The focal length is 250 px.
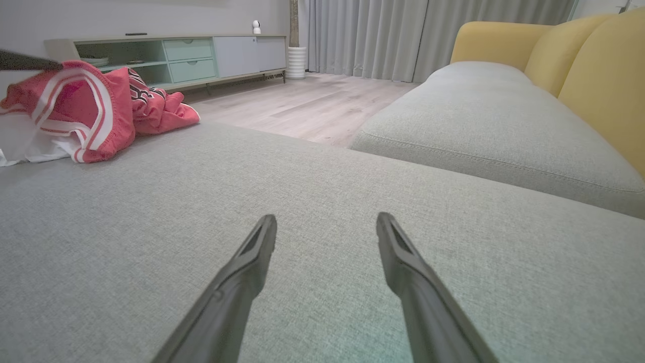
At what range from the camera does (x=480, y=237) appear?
190mm

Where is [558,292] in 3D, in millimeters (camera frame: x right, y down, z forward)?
(146, 56, 149)

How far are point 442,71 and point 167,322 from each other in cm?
177.7

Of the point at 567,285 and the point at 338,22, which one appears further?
the point at 338,22

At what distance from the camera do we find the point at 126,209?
0.217 meters

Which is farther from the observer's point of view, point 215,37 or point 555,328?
point 215,37

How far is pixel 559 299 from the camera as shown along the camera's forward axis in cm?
14.4

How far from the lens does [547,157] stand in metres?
0.430

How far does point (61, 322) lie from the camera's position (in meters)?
0.135

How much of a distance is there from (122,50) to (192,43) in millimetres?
482

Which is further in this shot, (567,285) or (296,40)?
(296,40)

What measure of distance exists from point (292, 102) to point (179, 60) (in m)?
0.909

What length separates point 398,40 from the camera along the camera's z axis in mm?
3121

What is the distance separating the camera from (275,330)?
0.424ft

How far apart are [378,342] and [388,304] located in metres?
0.023

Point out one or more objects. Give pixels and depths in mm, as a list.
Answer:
- yellow backrest [594, 75]: 788 mm

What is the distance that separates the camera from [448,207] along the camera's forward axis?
22.4cm

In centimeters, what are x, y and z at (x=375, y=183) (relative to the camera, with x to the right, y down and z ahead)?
(5.5, -1.9, 26.0)
